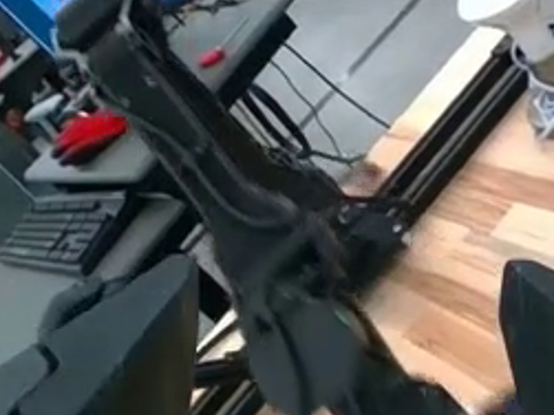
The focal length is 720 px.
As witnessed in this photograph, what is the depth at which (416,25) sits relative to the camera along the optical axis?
10.683 feet

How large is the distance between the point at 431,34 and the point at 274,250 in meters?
2.792

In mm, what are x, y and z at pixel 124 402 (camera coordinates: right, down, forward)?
(-15, 20, 73)

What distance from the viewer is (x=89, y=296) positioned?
105.8 centimetres

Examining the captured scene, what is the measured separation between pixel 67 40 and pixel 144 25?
6.3 centimetres

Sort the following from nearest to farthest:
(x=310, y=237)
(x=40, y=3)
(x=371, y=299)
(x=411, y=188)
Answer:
(x=310, y=237), (x=371, y=299), (x=411, y=188), (x=40, y=3)

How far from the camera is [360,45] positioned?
137.99 inches

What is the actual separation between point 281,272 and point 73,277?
2.582 ft

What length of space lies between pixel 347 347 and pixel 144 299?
0.321 metres

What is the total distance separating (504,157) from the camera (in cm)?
77.7

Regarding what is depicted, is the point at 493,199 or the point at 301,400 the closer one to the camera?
the point at 301,400

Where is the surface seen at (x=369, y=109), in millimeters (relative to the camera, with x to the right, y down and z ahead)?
(386, -411, 2966)

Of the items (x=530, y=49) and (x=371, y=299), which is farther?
(x=371, y=299)

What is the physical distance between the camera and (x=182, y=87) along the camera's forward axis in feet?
1.733

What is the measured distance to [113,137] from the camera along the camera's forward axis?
48.66 inches

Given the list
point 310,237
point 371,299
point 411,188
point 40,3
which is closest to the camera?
point 310,237

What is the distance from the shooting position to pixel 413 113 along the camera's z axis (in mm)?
960

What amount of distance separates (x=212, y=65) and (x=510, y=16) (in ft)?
2.121

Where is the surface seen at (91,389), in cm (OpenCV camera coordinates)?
(-1.7, 1.7, 6.7)

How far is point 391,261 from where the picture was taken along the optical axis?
0.783m

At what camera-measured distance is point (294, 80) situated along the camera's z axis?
3692 millimetres

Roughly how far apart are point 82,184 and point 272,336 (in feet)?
2.958

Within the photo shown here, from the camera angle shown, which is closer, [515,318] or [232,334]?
[515,318]
